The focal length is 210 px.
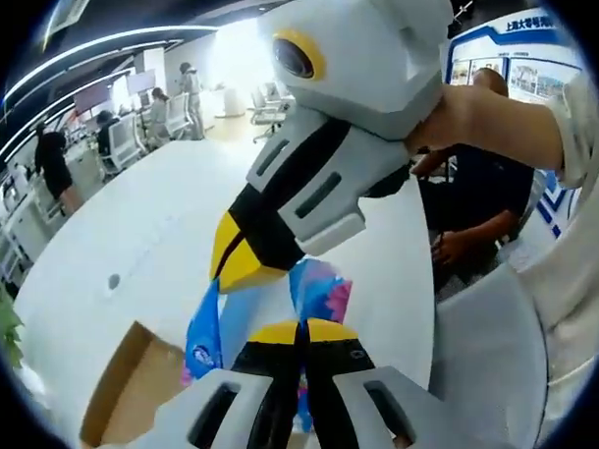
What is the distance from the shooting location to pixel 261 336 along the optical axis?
0.08 meters

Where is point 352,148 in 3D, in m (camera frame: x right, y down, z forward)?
(0.024, -0.035, 0.089)

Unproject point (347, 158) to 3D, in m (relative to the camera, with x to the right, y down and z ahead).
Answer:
(0.022, -0.030, 0.090)

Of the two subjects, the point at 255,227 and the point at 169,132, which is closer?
the point at 255,227

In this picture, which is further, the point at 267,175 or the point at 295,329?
the point at 267,175

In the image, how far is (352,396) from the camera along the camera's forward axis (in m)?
0.04

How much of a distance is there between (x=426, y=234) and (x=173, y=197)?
2.204 ft

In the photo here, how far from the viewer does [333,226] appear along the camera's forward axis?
3.53 inches

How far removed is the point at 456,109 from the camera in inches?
2.84

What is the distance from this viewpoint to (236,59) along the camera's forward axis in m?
3.60

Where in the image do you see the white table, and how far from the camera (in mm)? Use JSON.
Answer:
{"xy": [129, 240], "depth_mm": 384}

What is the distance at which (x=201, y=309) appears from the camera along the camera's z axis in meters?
0.11

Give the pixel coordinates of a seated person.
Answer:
(482, 199)

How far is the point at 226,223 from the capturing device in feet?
0.40

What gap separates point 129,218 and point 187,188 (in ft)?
0.67

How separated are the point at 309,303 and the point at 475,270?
1026 millimetres

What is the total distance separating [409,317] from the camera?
27.6 cm

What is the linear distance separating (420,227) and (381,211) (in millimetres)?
107

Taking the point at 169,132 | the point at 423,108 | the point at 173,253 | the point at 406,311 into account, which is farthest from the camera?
the point at 169,132
